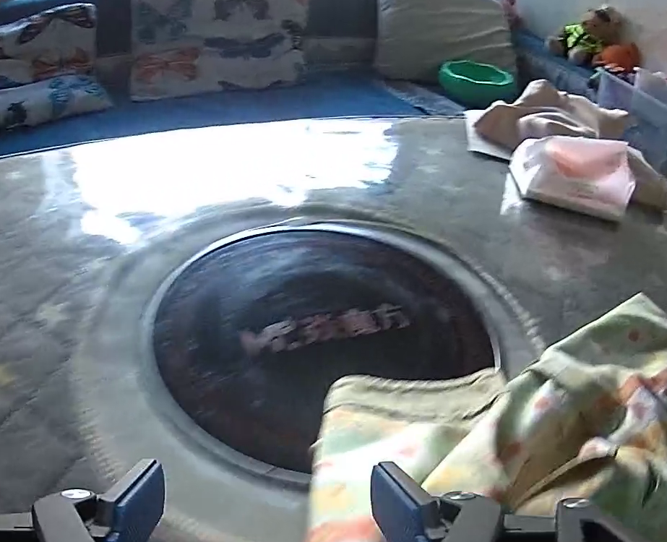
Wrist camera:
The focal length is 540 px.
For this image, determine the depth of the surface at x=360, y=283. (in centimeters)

Depth: 39.1 centimeters.

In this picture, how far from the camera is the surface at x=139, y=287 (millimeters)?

That's 357 millimeters.

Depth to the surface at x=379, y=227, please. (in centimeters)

I'd estimate 45.3 centimeters.

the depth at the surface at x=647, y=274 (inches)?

It's about 17.9 inches away.

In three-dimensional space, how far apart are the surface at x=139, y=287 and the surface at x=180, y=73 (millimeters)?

Somewhere around 1462 millimeters.

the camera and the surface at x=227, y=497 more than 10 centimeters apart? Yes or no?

Yes.

